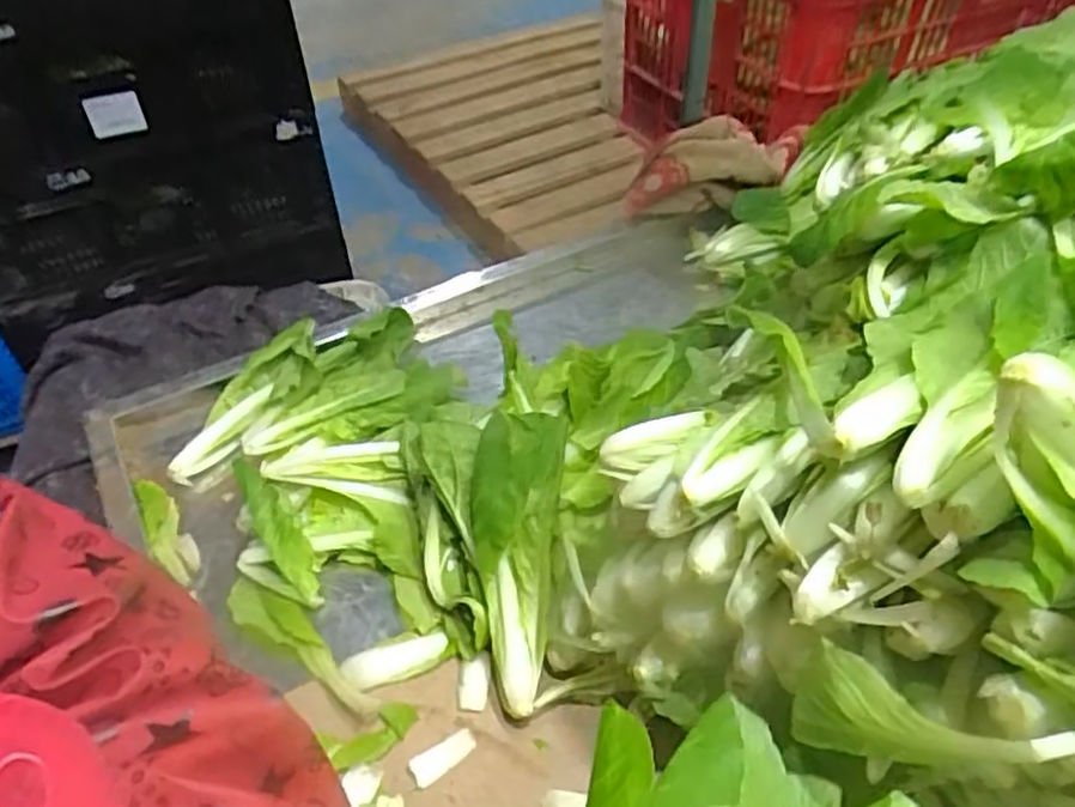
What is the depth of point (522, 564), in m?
0.45
